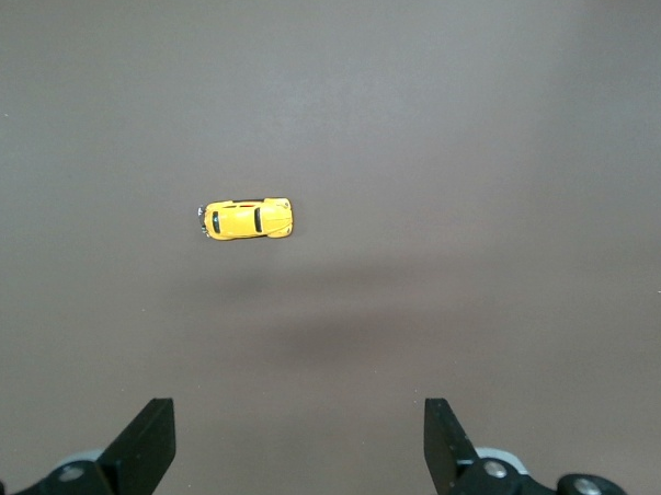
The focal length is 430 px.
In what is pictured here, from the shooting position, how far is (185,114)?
0.50m

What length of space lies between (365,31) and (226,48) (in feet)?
0.53

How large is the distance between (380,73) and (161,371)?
0.47 meters

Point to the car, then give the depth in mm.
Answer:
(248,219), 494 mm

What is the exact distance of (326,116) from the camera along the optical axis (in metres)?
0.50

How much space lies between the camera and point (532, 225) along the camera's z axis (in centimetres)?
53.0

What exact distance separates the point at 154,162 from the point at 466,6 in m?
0.41

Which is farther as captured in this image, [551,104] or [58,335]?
[58,335]

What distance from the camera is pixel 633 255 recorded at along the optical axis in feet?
1.77

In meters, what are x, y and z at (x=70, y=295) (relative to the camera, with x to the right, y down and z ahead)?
(-0.335, 0.061, 0.541)

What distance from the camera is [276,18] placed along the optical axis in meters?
0.48

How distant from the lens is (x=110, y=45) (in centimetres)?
48.7

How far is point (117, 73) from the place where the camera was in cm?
49.3

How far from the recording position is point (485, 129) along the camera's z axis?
50.8cm

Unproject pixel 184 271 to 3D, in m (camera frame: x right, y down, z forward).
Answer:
(-0.185, 0.030, 0.538)

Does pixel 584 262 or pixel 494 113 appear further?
pixel 584 262

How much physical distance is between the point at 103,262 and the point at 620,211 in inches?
25.73

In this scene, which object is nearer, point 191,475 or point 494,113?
point 494,113
